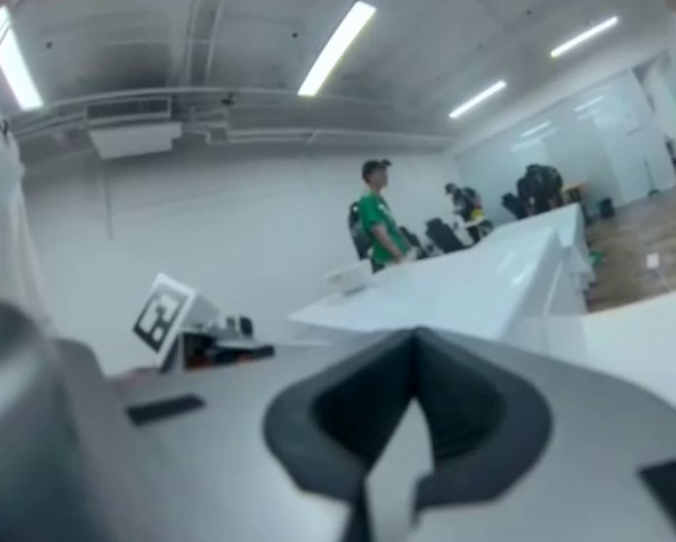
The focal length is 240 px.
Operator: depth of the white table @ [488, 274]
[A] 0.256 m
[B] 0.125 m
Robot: [A]
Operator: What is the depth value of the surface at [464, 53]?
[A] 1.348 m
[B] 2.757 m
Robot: [B]
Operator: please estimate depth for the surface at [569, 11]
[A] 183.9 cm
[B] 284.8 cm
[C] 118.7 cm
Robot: [C]
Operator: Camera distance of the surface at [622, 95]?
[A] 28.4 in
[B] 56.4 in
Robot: [B]
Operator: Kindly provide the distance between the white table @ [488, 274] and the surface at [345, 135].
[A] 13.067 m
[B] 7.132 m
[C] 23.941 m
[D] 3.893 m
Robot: [D]
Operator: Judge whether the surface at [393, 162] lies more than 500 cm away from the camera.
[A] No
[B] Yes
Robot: [A]
